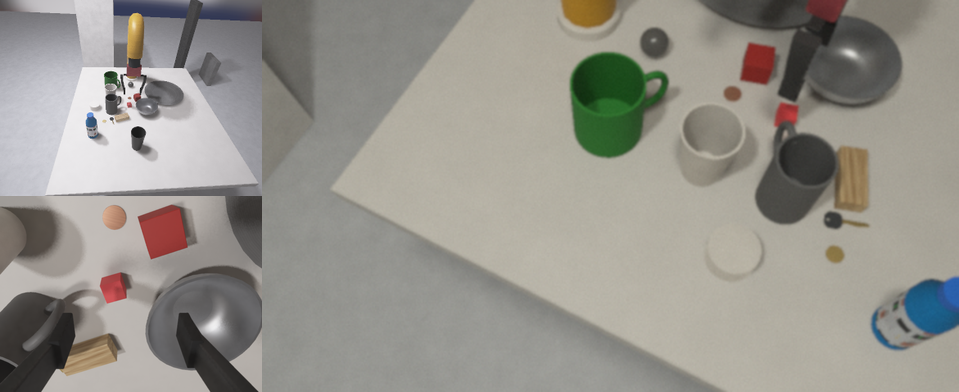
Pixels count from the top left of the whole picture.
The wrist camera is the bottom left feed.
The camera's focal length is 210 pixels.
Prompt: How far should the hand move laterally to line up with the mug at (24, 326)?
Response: Roughly 9.9 centimetres to the left for the mug at (24, 326).

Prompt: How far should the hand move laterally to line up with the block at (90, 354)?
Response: Roughly 4.8 centimetres to the left for the block at (90, 354).

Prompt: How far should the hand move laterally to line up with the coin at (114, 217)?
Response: Roughly 1.2 centimetres to the left for the coin at (114, 217).

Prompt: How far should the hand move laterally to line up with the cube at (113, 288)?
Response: Roughly 1.4 centimetres to the left for the cube at (113, 288).

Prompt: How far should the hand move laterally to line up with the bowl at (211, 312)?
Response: Roughly 11.0 centimetres to the right for the bowl at (211, 312).

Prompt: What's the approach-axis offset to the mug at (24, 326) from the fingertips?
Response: Roughly 3.1 centimetres ahead of the tips.

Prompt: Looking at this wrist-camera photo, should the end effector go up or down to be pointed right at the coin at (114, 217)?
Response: Up, in the camera frame.

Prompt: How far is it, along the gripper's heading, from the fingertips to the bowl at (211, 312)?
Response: Around 9.2 centimetres to go.

